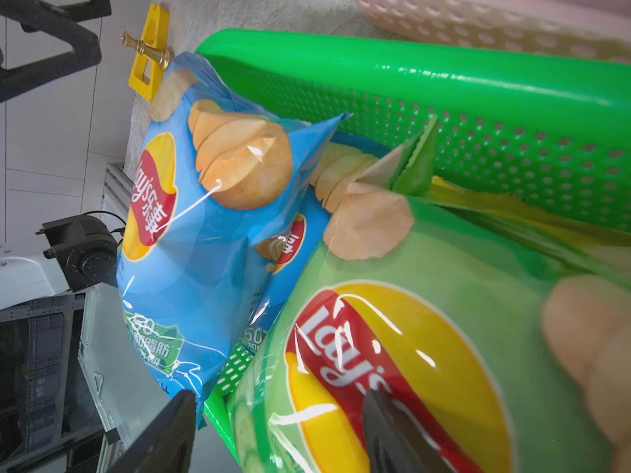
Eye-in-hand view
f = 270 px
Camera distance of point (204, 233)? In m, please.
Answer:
0.143
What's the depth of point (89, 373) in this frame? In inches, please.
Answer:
26.2
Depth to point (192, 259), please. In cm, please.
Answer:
14.7
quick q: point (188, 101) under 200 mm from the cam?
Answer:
Yes
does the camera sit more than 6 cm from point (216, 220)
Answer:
Yes
